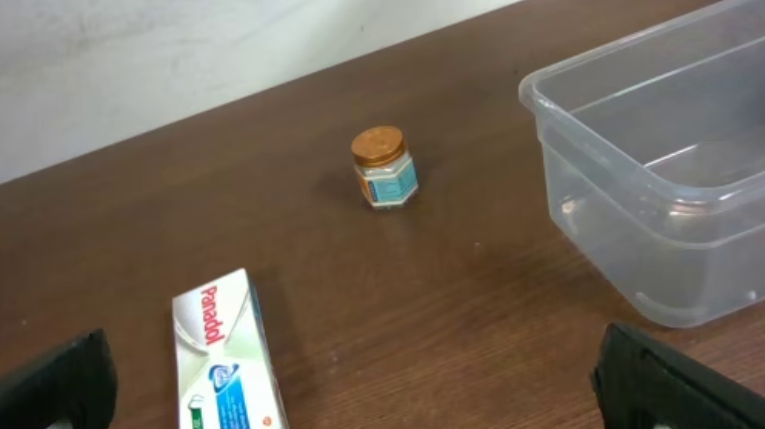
[request] Which side should I shove the box at column 694, row 114 from, left or right, so it slides out of the frame across the closer side edge?
A: right
B: left
[reply] B
[request] Imagine wiping the image blank with a sideways stroke beginning at the right border. Does the box at column 694, row 114 vanish ahead of the centre point?
A: yes
B: no
[reply] A
